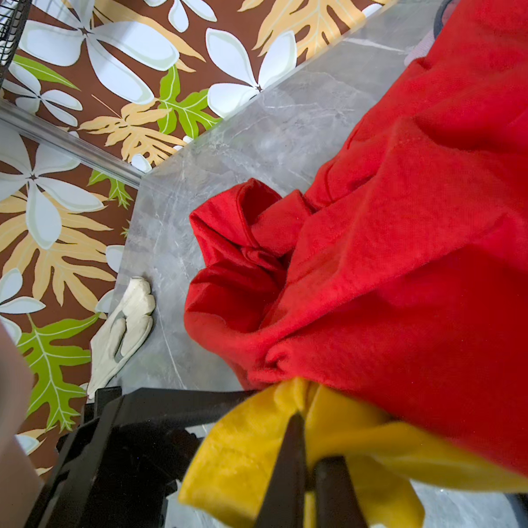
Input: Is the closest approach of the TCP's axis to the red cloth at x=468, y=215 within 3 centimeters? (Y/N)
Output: N
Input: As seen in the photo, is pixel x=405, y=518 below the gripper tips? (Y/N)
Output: Y
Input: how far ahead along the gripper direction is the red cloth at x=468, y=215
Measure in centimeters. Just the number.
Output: 2.6
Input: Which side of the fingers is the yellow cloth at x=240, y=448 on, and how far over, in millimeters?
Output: 20 to the left
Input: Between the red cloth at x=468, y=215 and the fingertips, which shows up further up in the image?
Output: the red cloth at x=468, y=215
